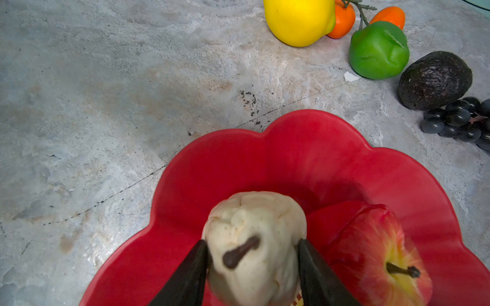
### Would the pear need a longer hook than the lemon to pull it in to the camera?
no

### If the gripper was sweeping rightward in the camera view to line up with the lemon and stopped now, which describes its error, overshot or stopped short?
stopped short

### Switching sharp focus from the pear to the lemon, should the focus distance move nearer or farther?
farther

